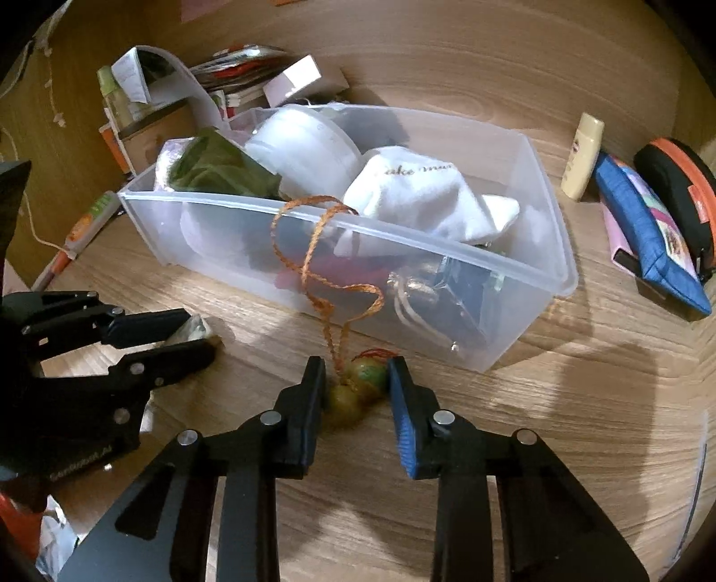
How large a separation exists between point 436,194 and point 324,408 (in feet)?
0.351

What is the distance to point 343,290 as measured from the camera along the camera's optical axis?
0.118 metres

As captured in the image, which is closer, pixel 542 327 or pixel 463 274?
pixel 463 274

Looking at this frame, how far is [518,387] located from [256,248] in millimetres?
146

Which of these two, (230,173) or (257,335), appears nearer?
(230,173)

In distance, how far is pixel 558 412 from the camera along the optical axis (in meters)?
0.104

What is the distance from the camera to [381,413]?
0.385 feet

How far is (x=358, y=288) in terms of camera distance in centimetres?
11.2

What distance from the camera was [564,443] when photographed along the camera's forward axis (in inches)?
3.69

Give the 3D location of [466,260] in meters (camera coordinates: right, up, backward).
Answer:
(0.032, 0.011, -0.075)

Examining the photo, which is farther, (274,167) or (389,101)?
(389,101)

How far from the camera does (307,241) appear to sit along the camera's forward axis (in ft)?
0.328

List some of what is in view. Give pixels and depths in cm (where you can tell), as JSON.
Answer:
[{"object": "round white tub", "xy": [304, 148], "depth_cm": 12.0}, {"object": "white sock", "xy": [425, 197], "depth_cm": 11.3}, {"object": "blue pouch", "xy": [648, 233]}, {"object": "small yellow-green charm", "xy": [358, 389], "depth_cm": 11.5}, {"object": "orange braided cord", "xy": [309, 248]}, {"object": "cream bottle", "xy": [581, 156]}]

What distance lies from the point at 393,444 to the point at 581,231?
0.820ft

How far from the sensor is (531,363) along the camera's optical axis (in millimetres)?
124

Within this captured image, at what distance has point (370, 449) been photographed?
107 millimetres

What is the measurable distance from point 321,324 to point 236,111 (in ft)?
0.848

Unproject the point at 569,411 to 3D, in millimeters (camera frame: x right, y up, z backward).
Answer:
(113, -60, -103)
